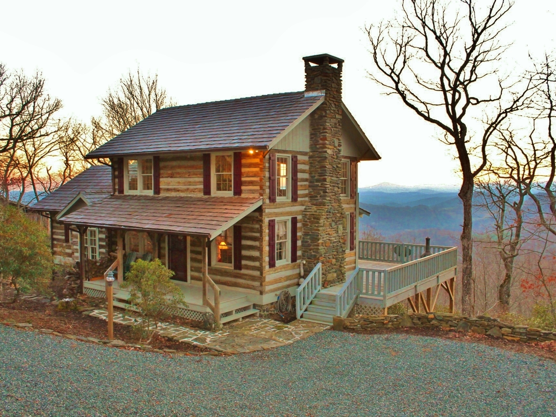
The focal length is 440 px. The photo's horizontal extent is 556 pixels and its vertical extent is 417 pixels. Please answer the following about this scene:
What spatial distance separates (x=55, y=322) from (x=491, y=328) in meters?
12.2

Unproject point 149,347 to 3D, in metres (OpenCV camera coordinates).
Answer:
(-3.13, 3.38, 10.81)

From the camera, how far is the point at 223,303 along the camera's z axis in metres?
13.4

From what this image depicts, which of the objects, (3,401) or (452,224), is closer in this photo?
(3,401)

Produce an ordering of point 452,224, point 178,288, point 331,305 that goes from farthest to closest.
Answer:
point 452,224
point 331,305
point 178,288

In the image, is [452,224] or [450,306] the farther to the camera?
[452,224]

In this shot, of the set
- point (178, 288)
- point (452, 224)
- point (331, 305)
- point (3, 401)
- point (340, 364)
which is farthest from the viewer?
point (452, 224)

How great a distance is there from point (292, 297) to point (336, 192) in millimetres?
4069

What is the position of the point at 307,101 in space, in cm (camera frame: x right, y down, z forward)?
(101, -368, 1525)

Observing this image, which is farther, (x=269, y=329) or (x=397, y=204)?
(x=397, y=204)

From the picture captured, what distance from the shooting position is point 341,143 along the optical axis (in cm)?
1668

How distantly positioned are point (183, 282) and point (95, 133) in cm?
2485

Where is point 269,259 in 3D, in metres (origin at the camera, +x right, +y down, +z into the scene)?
(-0.27, 1.64, 14.18)

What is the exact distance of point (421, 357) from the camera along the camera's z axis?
10.1 metres

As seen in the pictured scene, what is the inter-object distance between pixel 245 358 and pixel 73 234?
14797mm

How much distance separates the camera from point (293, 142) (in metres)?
14.9

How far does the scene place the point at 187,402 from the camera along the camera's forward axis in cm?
742

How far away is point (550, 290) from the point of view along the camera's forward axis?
28021 millimetres

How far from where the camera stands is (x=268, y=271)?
14161 millimetres

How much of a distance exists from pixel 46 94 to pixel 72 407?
1081 inches

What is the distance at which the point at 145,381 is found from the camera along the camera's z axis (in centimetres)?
811

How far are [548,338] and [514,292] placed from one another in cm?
3336

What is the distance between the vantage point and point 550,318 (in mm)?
14926
